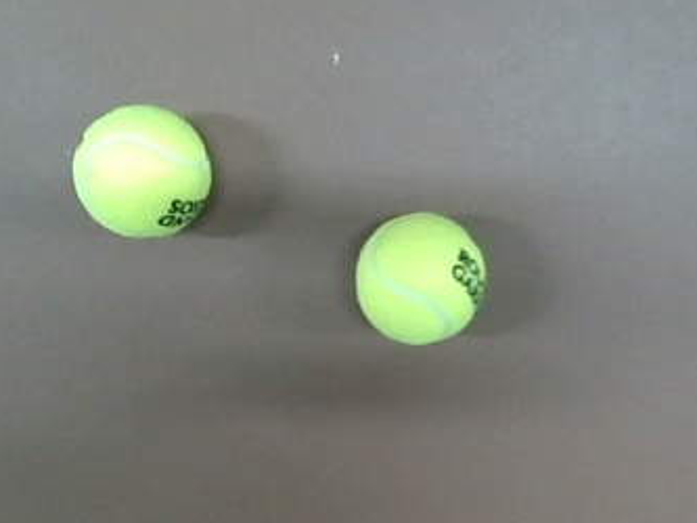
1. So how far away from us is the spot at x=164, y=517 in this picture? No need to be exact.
About 51 centimetres from the camera.
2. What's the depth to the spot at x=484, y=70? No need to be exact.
Around 44 centimetres.
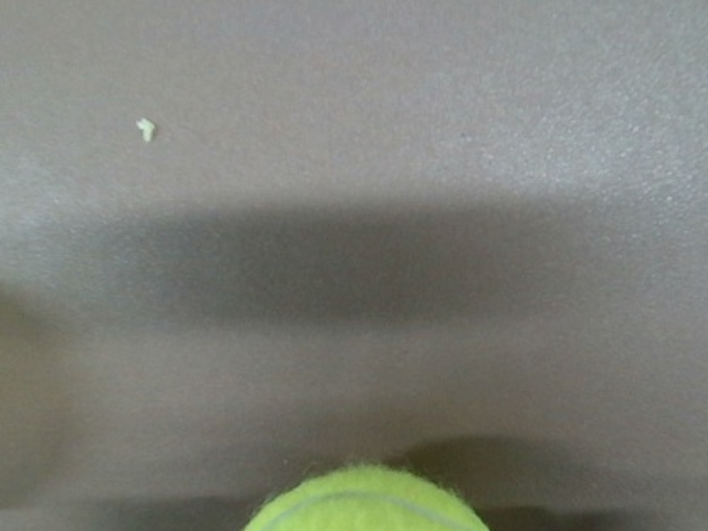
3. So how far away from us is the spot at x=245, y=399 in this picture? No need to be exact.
About 17 centimetres from the camera.
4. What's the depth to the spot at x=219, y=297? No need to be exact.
Around 17 centimetres.
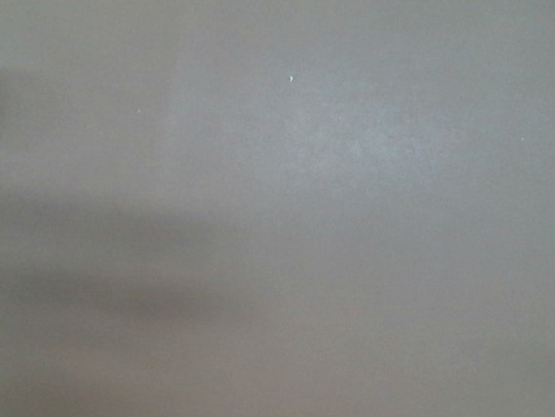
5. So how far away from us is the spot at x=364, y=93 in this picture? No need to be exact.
About 54 centimetres from the camera.
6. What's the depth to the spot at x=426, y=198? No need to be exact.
Around 55 centimetres.
